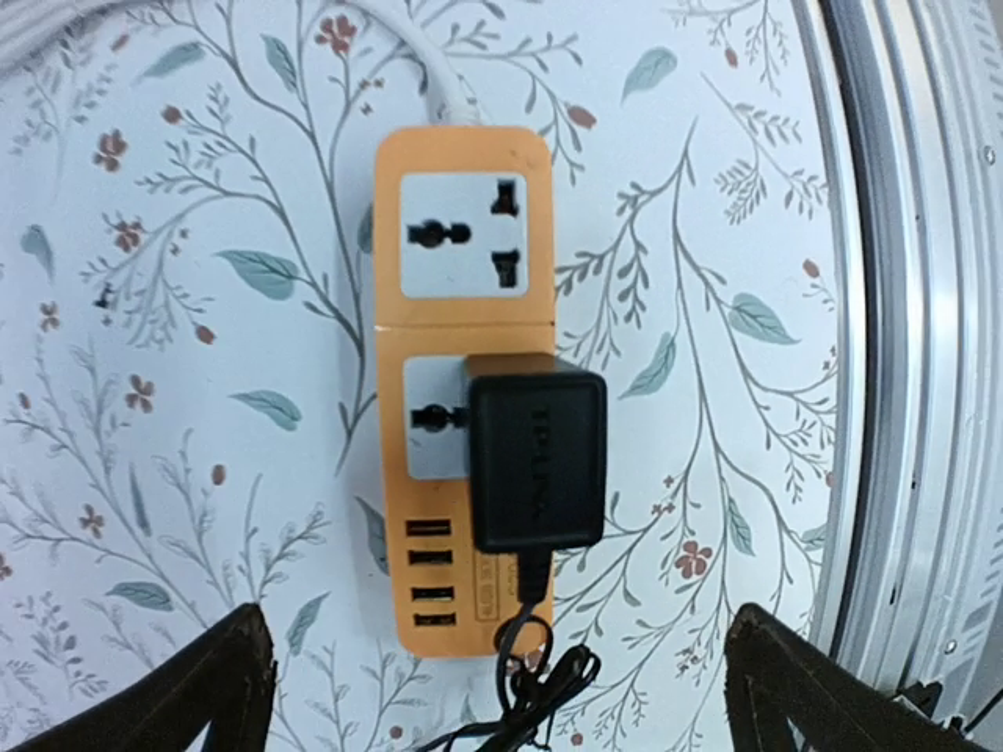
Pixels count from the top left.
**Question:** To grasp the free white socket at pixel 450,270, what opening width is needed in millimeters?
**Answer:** approximately 33mm

